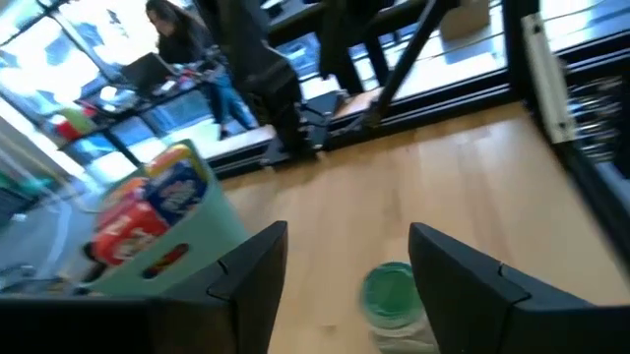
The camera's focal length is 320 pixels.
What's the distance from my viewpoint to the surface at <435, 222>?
Approximately 13.8 in.
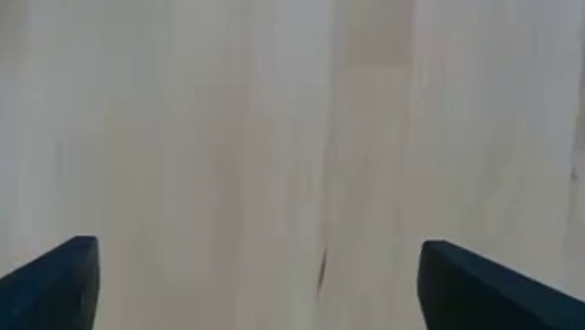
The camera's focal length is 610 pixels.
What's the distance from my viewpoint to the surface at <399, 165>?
Approximately 14.7 in.
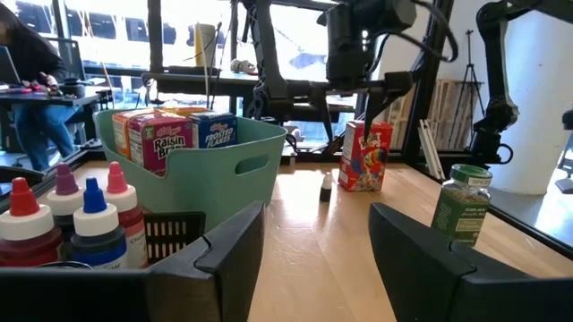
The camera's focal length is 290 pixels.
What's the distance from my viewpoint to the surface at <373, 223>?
Approximately 3.9 in.
